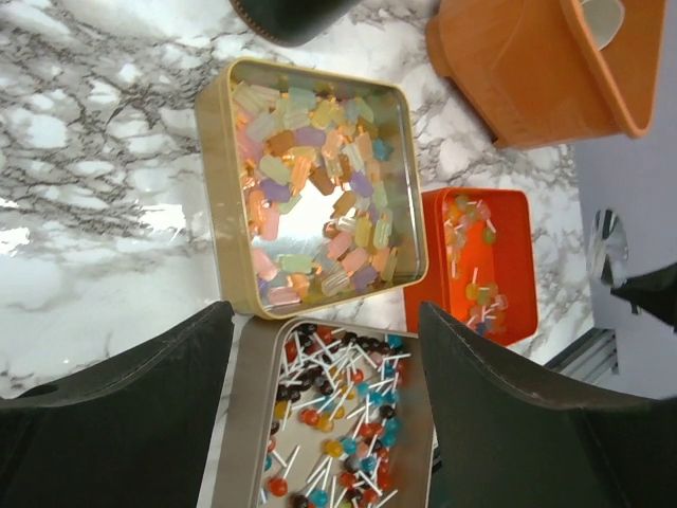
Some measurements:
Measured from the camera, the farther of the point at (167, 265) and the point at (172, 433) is the point at (167, 265).
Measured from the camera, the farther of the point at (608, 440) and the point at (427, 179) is the point at (427, 179).
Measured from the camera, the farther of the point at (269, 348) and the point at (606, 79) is the point at (606, 79).
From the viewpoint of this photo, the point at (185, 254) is 30.3 cm away.
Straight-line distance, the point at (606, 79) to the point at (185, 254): 42.7 cm.
